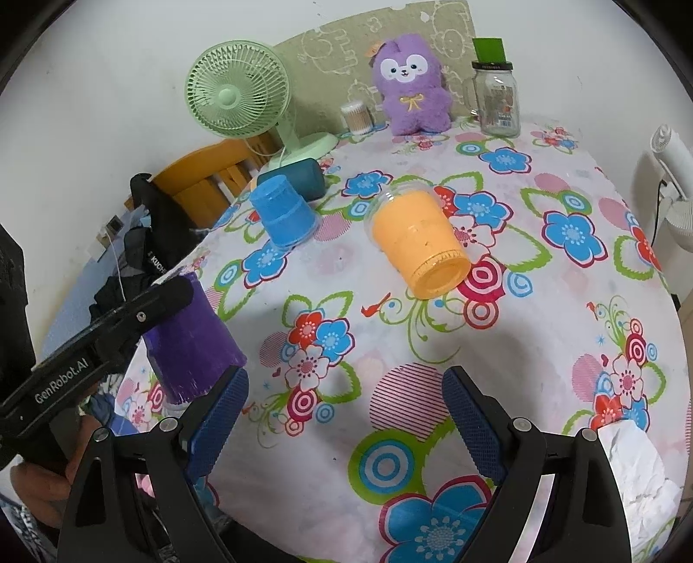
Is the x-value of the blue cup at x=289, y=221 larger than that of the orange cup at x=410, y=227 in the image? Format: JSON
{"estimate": "no"}
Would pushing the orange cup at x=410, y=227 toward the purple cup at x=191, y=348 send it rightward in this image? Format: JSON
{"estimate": "no"}
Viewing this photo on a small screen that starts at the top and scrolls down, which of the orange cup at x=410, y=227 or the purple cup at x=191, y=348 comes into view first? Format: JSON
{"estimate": "the orange cup"}
